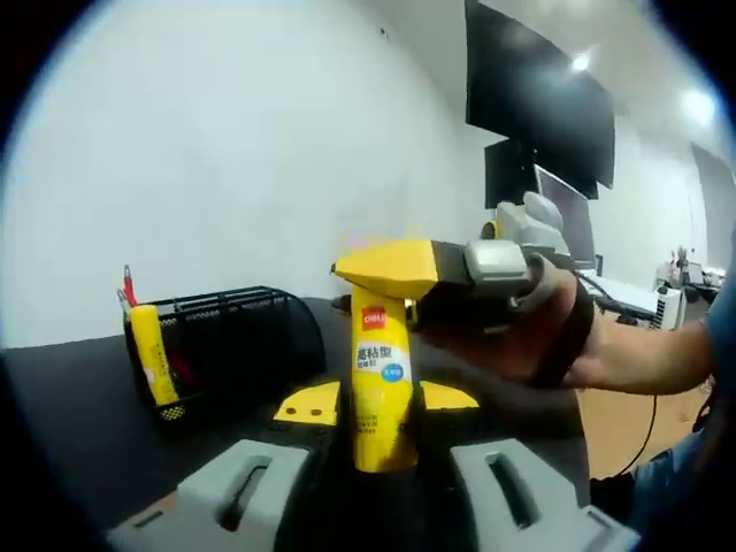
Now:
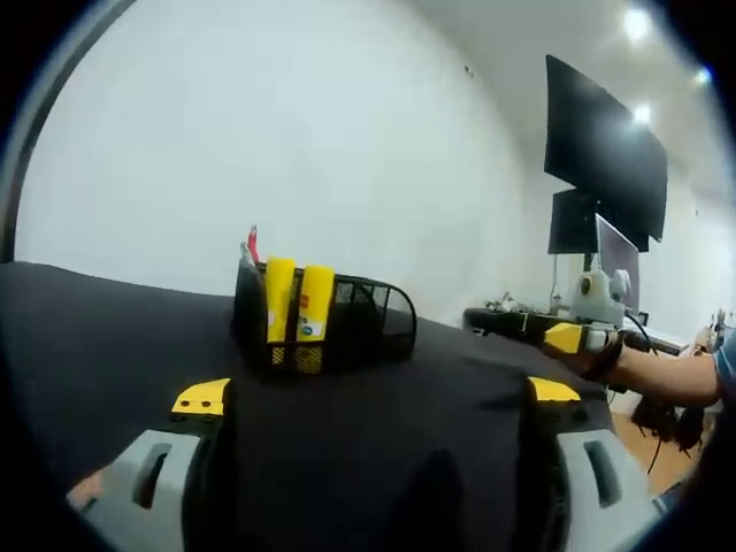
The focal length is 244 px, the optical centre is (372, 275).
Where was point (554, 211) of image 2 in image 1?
[488, 164]
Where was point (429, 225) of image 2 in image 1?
[349, 201]
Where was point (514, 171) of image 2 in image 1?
[441, 130]
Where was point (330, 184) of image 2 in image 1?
[228, 181]
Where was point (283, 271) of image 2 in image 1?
[146, 324]
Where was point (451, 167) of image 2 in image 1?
[368, 134]
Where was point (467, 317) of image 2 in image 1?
hidden
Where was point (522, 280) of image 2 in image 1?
[463, 237]
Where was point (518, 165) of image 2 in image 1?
[445, 123]
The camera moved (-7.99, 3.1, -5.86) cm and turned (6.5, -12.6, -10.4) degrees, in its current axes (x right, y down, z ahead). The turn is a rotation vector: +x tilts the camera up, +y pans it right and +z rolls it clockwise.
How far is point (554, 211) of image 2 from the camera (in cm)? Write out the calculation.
In image 1: (488, 164)
Lens distortion: too large to triangulate
Depth ≈ 104.1 cm
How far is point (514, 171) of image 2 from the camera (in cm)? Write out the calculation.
In image 1: (441, 130)
Lens distortion: too large to triangulate
Depth ≈ 158.9 cm
